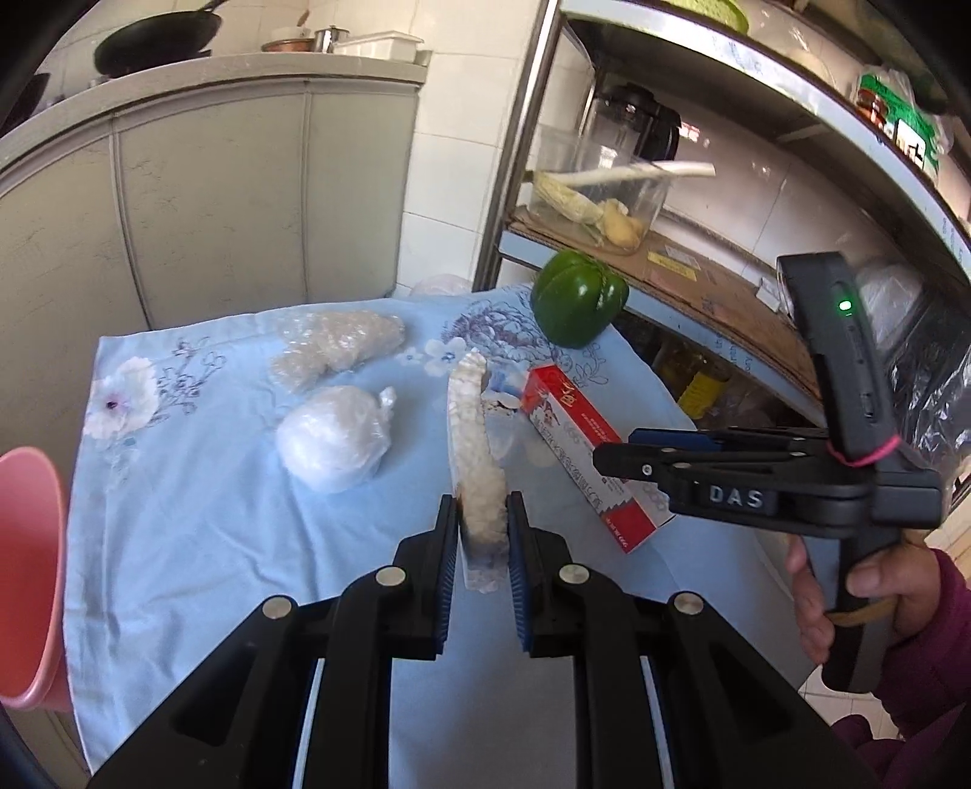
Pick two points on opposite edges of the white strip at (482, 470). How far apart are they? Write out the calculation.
Actual size ~ 1.6 cm
Opposite edges: (451, 475), (501, 468)
Apparent size = sqrt((501 - 451)**2 + (475 - 468)**2) = 50 px
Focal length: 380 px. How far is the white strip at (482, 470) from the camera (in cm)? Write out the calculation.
Depth = focal length * actual size / apparent size = 380 * 1.6 / 50 = 12.2 cm
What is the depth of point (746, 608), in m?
0.190
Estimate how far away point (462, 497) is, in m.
0.114
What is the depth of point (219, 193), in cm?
45.0
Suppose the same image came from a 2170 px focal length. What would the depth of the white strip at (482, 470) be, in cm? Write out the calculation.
Depth = focal length * actual size / apparent size = 2170 * 1.6 / 50 = 69.4 cm
